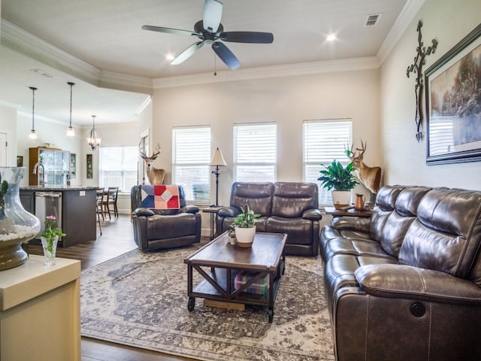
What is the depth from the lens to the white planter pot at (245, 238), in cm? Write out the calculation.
Edge pixels: (245, 227), (245, 247)
True size parallel to the image plane ~ 19.4 cm
Size in the image = 247 - 227 = 20 px
Focal length ~ 270 px
Depth = focal length * true size / size in the image = 270 * 19.4 / 20 = 261.9 cm
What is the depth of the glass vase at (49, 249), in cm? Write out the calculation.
Edge pixels: (49, 237), (51, 266)
True size parallel to the image plane ~ 11.3 cm
Size in the image = sqrt((51 - 49)**2 + (266 - 237)**2) = 29 px
Depth = focal length * true size / size in the image = 270 * 11.3 / 29 = 105.2 cm
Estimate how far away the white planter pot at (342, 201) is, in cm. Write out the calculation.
Edge pixels: (332, 199), (351, 199)
True size parallel to the image plane ~ 28.9 cm
Size in the image = 351 - 332 = 19 px
Depth = focal length * true size / size in the image = 270 * 28.9 / 19 = 410.7 cm
